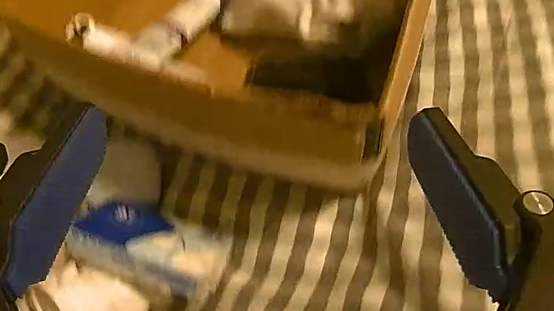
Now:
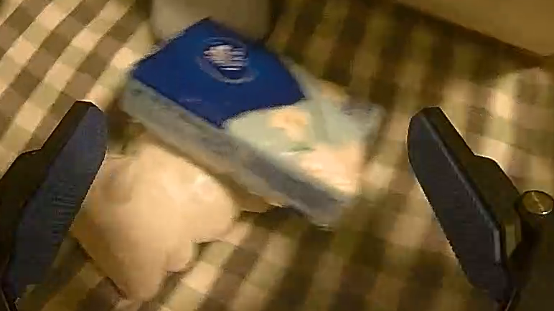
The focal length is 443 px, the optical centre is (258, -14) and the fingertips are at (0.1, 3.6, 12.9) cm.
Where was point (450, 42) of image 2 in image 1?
[287, 189]
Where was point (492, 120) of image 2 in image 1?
[315, 239]
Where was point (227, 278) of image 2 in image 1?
out of view
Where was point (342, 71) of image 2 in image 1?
[213, 216]
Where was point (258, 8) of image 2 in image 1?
[154, 182]
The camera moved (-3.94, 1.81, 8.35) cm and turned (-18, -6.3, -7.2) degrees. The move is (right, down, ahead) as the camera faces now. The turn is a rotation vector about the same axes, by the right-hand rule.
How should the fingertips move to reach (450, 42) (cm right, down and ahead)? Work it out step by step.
In image 1: (287, 189)
Lens distortion: too large to triangulate
Depth by eye ≈ 14.9 cm
Right of the camera ≈ 6.9 cm
Down from the camera ≈ 2.0 cm
Offset = (right, down, depth) - fingertips = (6.9, 2.0, 14.9) - (0.1, 3.6, 12.9) = (6.8, -1.6, 2.0) cm
Between the fingers? no
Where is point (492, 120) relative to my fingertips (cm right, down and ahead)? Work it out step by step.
In image 1: (315, 239)
Lens distortion: too large to triangulate
Depth by eye ≈ 12.6 cm
Right of the camera ≈ 7.7 cm
Down from the camera ≈ 4.4 cm
Offset = (right, down, depth) - fingertips = (7.7, 4.4, 12.6) - (0.1, 3.6, 12.9) = (7.6, 0.8, -0.3) cm
Between the fingers? no
